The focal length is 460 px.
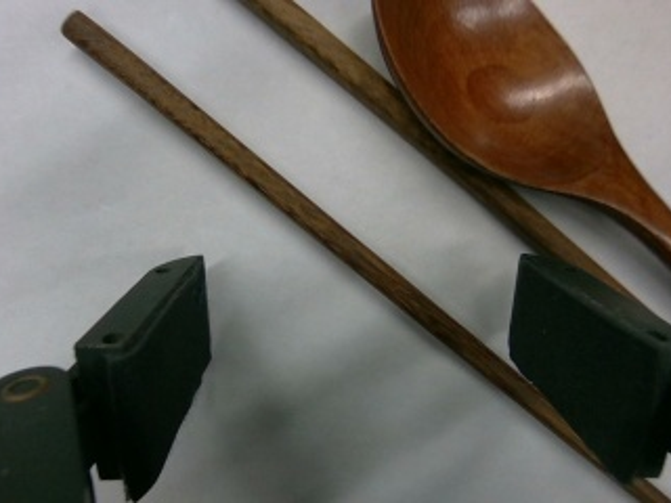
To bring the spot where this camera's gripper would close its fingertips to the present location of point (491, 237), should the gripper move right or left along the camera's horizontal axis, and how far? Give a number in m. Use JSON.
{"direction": "right", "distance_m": 0.031}

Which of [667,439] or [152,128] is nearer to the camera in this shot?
[667,439]

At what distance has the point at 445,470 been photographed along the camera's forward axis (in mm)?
106

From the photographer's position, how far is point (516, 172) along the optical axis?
0.325ft

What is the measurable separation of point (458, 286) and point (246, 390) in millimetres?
55

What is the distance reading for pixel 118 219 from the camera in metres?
0.102

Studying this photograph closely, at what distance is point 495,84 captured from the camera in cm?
10.8

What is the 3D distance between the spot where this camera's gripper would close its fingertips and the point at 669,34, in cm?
9.9

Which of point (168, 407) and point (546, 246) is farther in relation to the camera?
point (546, 246)

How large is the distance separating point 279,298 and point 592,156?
0.077 metres

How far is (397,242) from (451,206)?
0.052ft

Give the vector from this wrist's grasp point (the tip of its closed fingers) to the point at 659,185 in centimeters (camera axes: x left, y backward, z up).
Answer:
(-7.3, 0.0, 2.4)

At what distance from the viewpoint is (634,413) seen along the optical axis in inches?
2.52

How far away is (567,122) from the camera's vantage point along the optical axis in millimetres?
106

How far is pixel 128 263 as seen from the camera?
0.102 metres

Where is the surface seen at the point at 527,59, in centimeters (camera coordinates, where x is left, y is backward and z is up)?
(-4.5, -10.8, 4.5)

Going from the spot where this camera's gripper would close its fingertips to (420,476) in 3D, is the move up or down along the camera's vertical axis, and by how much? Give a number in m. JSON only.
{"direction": "down", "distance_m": 0.045}

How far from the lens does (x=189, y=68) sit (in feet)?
0.346

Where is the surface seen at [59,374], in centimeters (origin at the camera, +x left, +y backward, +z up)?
(3.8, -6.2, -1.7)

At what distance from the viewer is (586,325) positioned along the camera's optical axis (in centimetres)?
7.2

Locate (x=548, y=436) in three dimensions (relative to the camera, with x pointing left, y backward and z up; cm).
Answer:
(-5.1, -10.9, -4.4)

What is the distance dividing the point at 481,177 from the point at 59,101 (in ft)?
0.325

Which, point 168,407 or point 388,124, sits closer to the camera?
point 168,407

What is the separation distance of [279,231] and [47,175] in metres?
0.054

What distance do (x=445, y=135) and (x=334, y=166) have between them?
0.026 m
